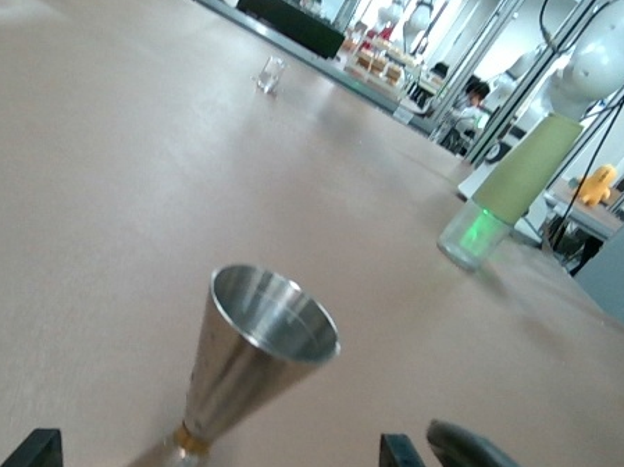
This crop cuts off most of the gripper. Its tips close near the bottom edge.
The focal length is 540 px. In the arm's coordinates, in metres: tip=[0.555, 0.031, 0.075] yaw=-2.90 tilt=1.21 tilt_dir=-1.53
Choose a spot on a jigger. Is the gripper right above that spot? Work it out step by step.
Jigger: at (252, 362)
Going straight down, the gripper lands: below the picture
Error right in the picture: about -0.003 m
Error up in the picture: about 0.012 m
Picture right, in the arm's axes = (cos(yaw), sin(yaw)) = (cos(-2.90), sin(-2.90)) = (-0.971, -0.239)
Picture up, in the arm's axes = (-sin(yaw), cos(yaw)) = (0.239, -0.971)
Move = error right * picture right + error up * picture up = -0.003 * (-0.971, -0.239) + 0.012 * (0.239, -0.971) = (0.006, -0.011) m
Goal = tip + move = (0.555, 0.031) + (0.006, -0.011) = (0.561, 0.020) m
Distance to move = sqrt(0.006^2 + (-0.011)^2) = 0.013 m
Lined up (within 0.02 m)? 0.013 < 0.02, so yes
